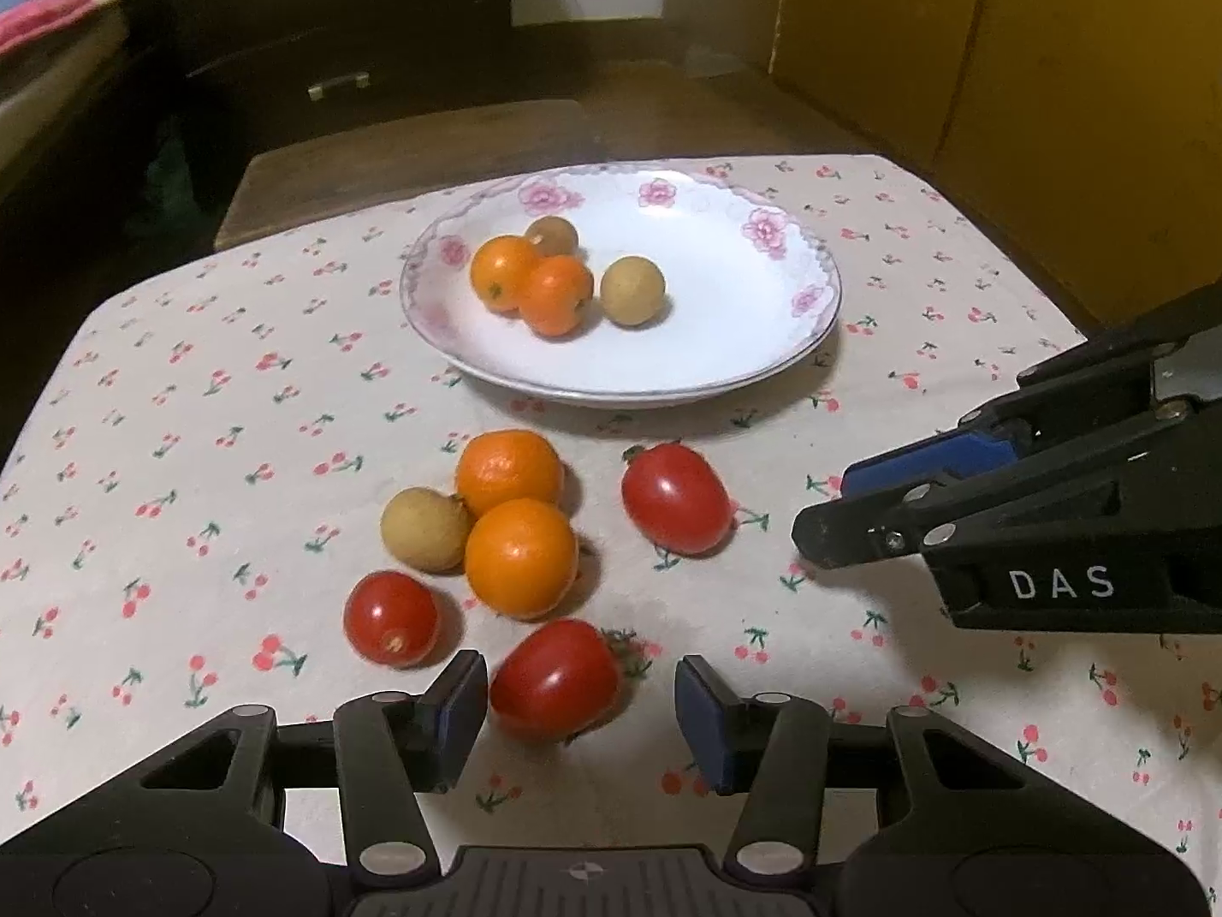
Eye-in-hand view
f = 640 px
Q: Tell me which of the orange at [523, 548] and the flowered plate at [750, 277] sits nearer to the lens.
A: The orange is nearer.
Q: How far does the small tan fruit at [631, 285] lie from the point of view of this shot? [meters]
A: Roughly 0.249 meters.
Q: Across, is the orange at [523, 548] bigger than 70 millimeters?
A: Nope.
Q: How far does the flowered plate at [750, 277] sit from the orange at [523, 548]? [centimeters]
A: Roughly 18.6 centimeters.
